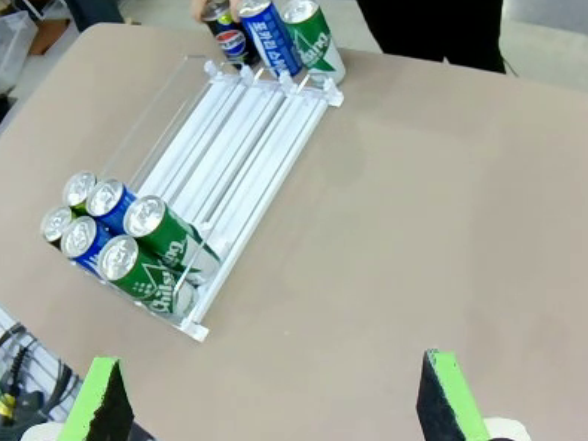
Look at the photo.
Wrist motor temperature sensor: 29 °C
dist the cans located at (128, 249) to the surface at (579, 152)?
About 516 mm.
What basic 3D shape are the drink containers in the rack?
Cylinders
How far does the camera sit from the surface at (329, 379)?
About 554 mm.
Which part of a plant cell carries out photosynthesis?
The chloroplast
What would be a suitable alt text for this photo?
Drink cans are being loaded into a sloped rack on a beige table while a robot's grippers wait nearby.
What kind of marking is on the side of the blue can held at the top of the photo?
White lettering
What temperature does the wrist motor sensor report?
29 °C
